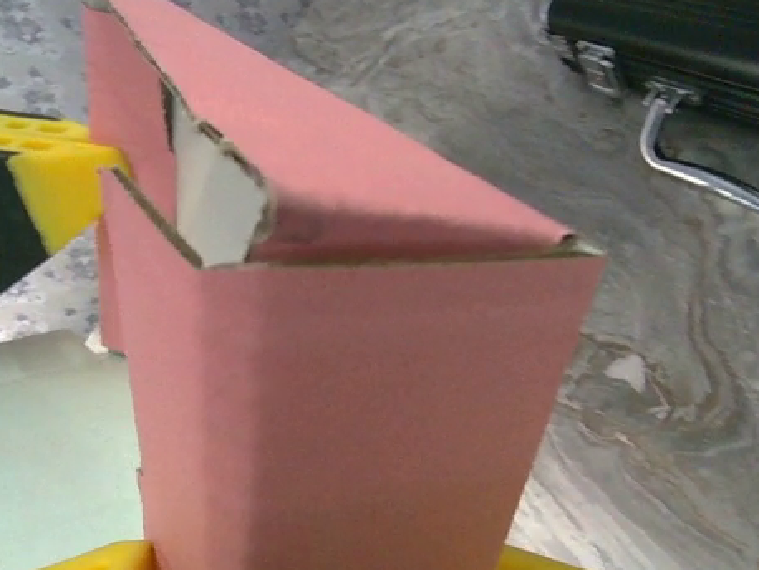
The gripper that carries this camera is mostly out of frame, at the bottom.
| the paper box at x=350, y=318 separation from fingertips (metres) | 0.06 |
